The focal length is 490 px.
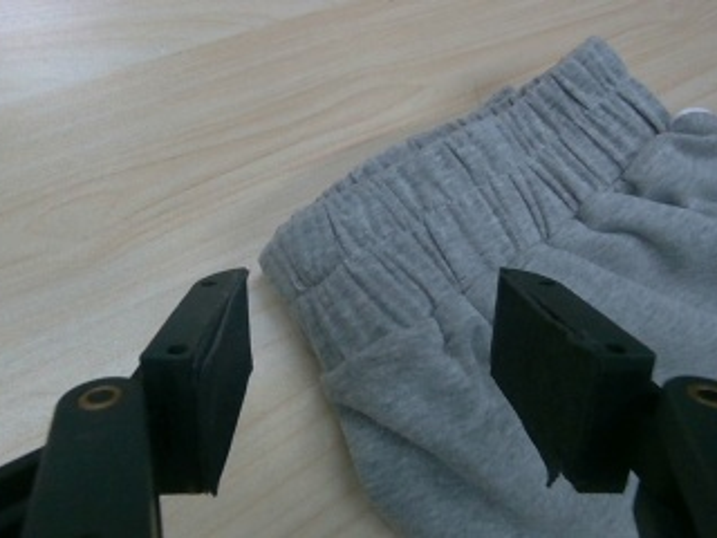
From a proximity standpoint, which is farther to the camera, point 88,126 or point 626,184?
point 626,184

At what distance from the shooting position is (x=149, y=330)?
152 mm

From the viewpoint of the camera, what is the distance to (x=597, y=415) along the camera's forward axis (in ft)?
0.24

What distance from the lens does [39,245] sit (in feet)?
0.50

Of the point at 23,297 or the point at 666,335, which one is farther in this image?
the point at 666,335

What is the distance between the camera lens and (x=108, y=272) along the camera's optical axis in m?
0.15

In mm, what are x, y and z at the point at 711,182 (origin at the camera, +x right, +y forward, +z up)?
(138, 197, 34)

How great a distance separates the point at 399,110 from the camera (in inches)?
8.06

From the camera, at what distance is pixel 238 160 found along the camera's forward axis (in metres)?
0.18

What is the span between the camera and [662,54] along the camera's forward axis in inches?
10.00

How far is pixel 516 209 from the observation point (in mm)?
185

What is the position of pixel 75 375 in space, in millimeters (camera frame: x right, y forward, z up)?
(-86, 143, -32)

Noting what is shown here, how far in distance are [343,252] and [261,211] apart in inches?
1.42

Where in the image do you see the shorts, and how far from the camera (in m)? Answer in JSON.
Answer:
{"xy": [485, 223], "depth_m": 0.180}

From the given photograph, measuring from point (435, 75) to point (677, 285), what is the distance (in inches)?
5.09

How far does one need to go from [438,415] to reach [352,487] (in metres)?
0.04

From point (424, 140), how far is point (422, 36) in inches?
2.50

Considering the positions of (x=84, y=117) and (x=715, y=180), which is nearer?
(x=84, y=117)
